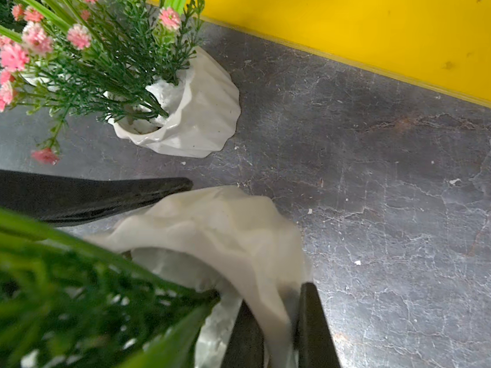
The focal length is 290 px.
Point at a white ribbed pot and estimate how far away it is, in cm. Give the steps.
Pixel: (198, 127)
Edge pixels: (149, 148), (231, 80)
Size in the image = √((231 - 149)² + (148 - 80)²) = 107 px
Actual size ≈ 8.6 cm
Depth = focal length × actual size / size in the image = 290 × 8.6 / 107 = 23.3 cm
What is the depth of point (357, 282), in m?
0.236
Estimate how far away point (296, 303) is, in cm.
8.7
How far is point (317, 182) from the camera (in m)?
0.255
